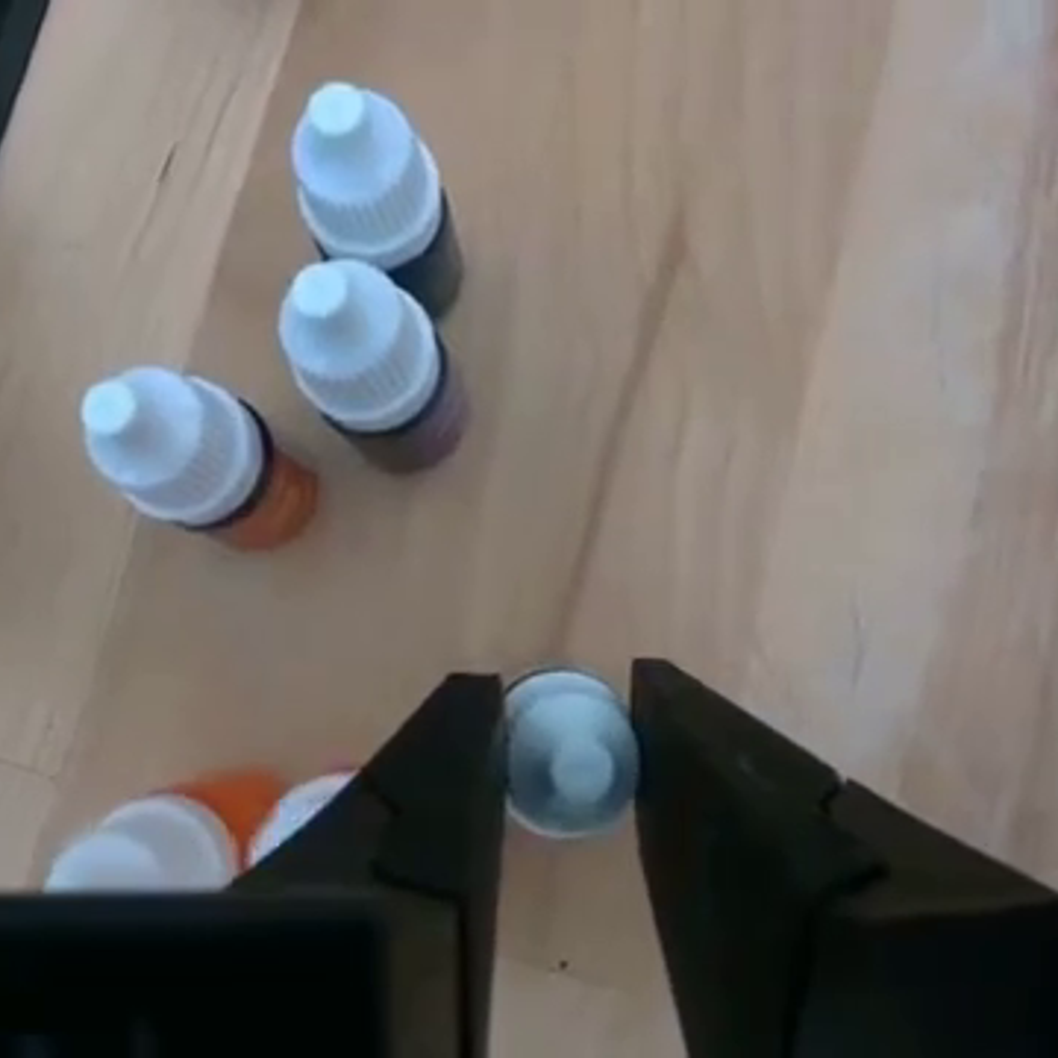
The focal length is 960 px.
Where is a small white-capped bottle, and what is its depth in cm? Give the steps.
Position in the image: (371, 195)
Opposite edges: (308, 226), (439, 182)
Size in pixels = √((439 - 308)² + (226 - 182)²) = 138 px
True size ≈ 1.7 cm
Distance = focal length × true size / size in pixels = 960 × 1.7 / 138 = 11.8 cm
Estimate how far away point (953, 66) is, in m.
0.143
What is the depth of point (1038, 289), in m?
0.137
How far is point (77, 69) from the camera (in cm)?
16.1
